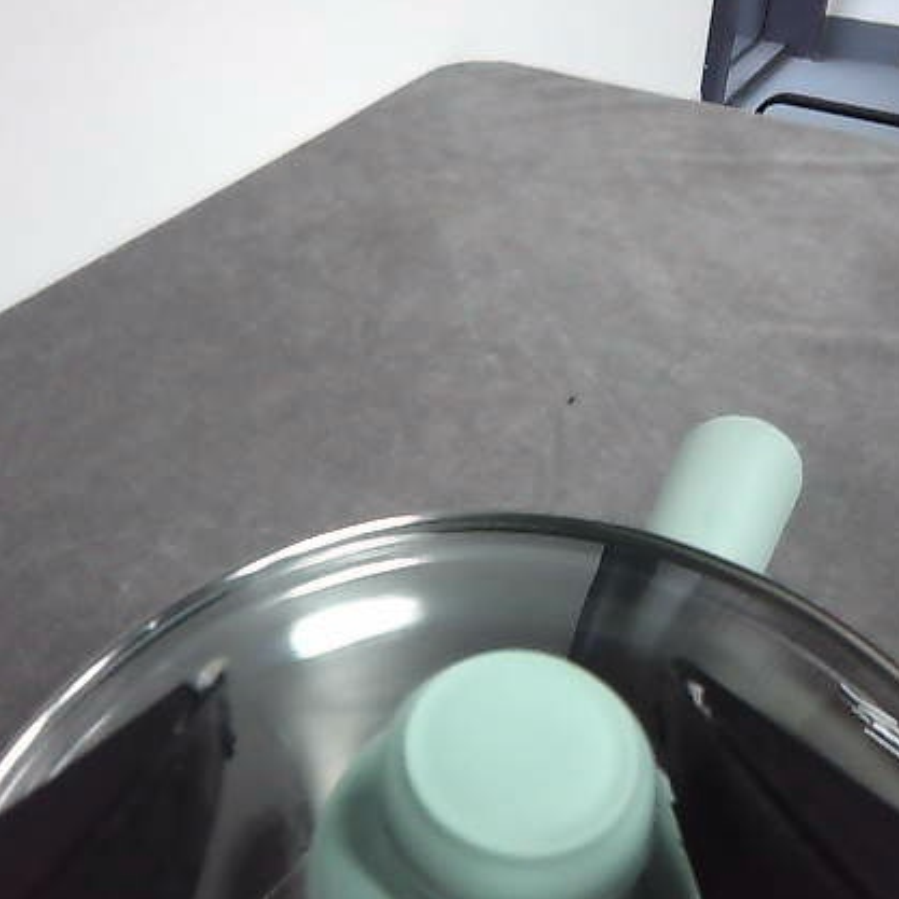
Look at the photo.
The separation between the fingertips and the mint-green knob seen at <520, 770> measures 0.015 m.
